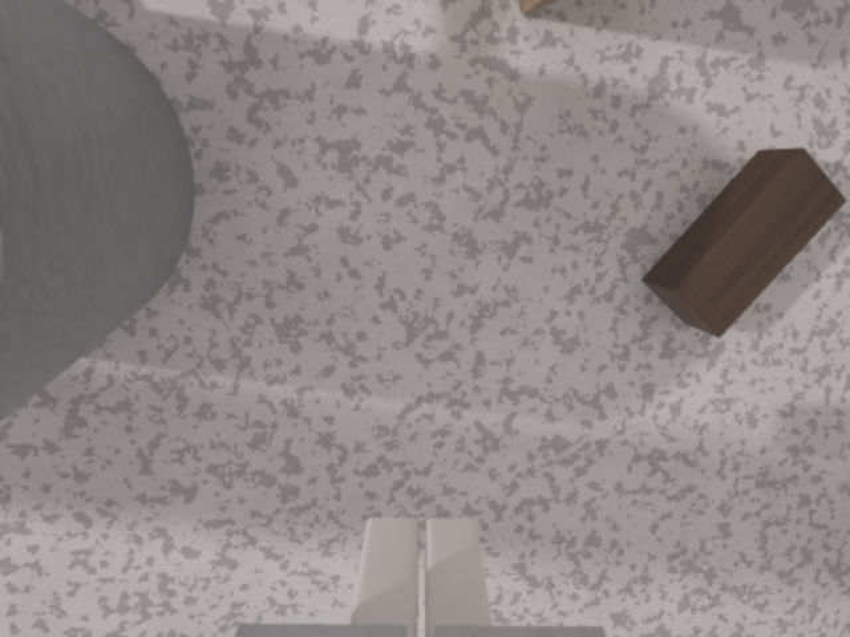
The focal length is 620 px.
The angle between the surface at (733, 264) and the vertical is 90 degrees.
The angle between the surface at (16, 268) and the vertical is 0 degrees.
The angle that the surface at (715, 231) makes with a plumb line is 0 degrees.
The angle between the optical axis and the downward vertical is 16 degrees.
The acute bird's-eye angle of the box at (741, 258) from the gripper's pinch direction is 49 degrees.
